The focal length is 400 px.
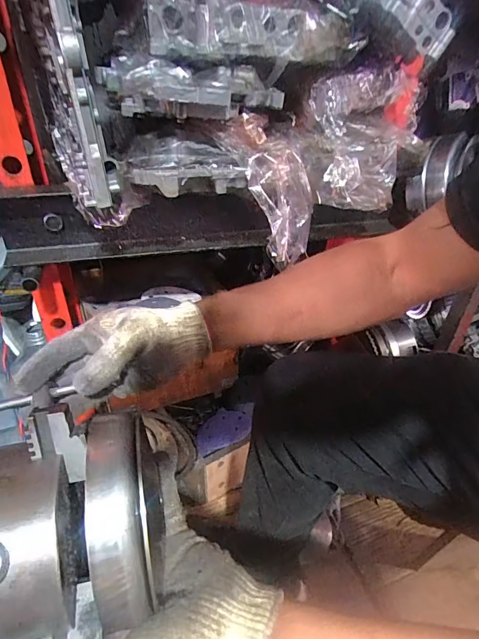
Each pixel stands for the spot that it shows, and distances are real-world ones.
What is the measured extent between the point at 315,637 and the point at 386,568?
594 mm

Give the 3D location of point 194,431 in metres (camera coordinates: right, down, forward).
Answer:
(-0.098, 0.243, 0.870)

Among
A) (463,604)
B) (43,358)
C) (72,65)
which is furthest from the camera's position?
(463,604)

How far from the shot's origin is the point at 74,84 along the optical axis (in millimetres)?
396

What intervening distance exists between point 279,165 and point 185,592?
0.431 meters

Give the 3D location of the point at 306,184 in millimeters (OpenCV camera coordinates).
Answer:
(86, -174, 519)

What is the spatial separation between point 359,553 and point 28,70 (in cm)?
100.1

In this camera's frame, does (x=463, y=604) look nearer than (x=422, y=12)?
No

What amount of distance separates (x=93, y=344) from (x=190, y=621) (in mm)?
236

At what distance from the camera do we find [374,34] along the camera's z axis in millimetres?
493

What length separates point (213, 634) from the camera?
0.256 meters

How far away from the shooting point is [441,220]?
0.354 meters

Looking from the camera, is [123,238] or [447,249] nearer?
[447,249]

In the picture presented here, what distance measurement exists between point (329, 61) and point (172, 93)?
21.1 centimetres

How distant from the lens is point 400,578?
73.9 centimetres

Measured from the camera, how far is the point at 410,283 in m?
0.404

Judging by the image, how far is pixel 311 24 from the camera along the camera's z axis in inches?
17.80

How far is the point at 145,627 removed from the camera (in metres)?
0.247

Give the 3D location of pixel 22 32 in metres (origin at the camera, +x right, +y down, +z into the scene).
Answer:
(-0.315, -0.417, 0.584)

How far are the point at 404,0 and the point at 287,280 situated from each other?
1.114 feet

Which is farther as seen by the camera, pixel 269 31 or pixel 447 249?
pixel 269 31

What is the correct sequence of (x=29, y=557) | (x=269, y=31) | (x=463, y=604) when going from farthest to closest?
(x=463, y=604)
(x=269, y=31)
(x=29, y=557)

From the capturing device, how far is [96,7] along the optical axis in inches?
18.28
